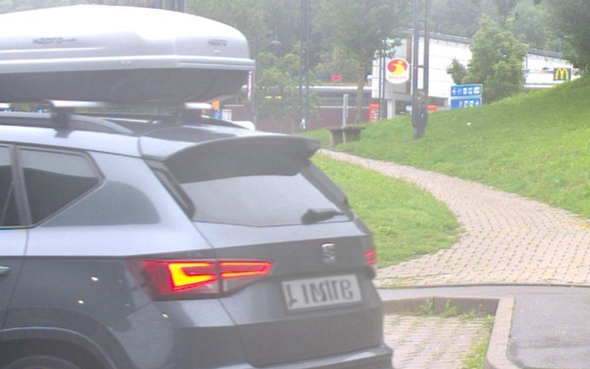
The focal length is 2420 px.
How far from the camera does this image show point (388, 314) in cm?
951

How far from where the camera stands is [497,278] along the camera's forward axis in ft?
70.9

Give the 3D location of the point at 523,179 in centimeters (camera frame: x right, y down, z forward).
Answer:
(331, -6, 3500)

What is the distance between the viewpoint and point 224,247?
9.11 metres

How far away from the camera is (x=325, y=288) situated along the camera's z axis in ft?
30.0

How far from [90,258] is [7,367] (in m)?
0.54

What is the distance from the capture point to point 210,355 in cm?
893

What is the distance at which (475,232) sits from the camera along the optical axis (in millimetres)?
25610

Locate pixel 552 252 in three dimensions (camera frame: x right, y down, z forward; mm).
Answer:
(2532, 667, 23720)

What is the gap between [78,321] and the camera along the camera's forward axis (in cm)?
919

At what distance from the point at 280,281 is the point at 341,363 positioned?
17.5 inches

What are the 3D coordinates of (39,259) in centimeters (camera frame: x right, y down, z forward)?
(-98, 28, 932)

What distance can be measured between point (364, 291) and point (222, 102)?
98cm

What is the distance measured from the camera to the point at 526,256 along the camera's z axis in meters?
23.5

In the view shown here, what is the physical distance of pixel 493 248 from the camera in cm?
2445
